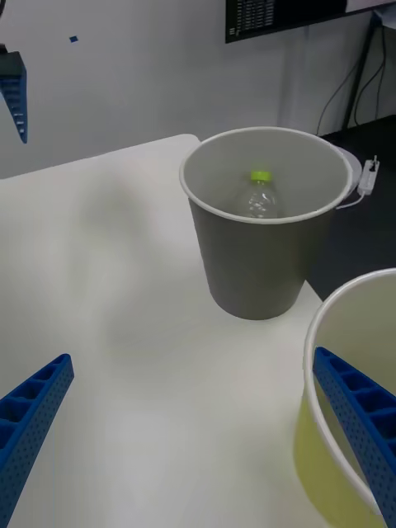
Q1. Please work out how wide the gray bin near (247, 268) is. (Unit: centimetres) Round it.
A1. 19 cm.

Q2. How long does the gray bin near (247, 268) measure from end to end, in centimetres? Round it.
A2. 27 cm.

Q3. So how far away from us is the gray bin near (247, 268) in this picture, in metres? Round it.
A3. 0.41 m.

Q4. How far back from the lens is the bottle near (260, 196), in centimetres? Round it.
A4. 48 cm.

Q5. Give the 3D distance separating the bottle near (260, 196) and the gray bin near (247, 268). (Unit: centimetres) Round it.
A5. 13 cm.

